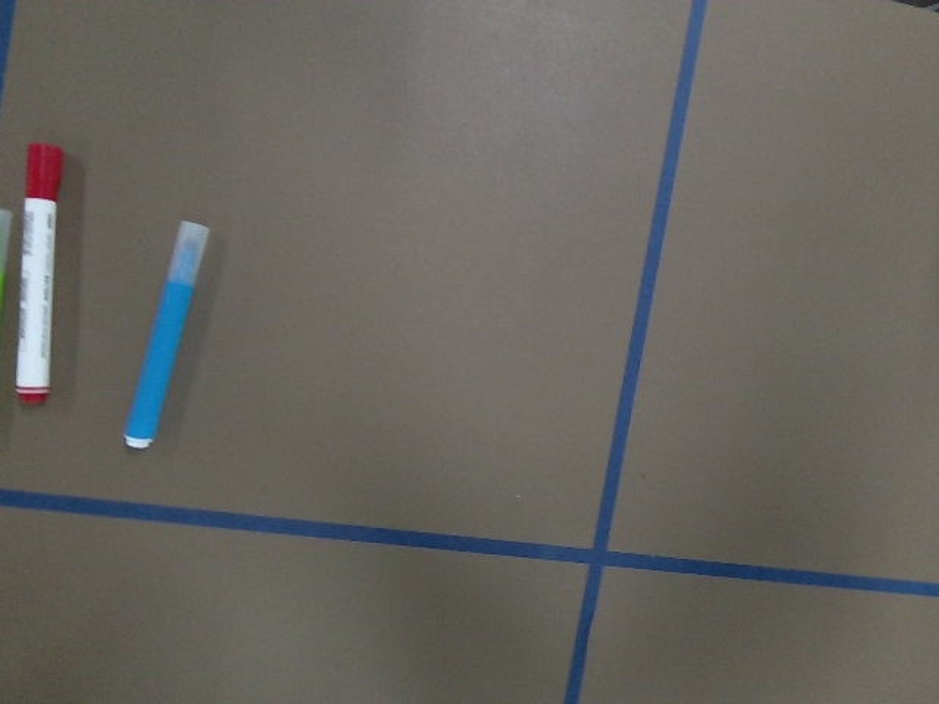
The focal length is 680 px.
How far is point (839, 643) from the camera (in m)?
0.479
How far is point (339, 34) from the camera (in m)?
0.404
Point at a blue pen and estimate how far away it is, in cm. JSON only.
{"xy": [191, 241], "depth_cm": 38.9}
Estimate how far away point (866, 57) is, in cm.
46.2
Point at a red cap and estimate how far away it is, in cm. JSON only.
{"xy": [44, 157], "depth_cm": 37.3}
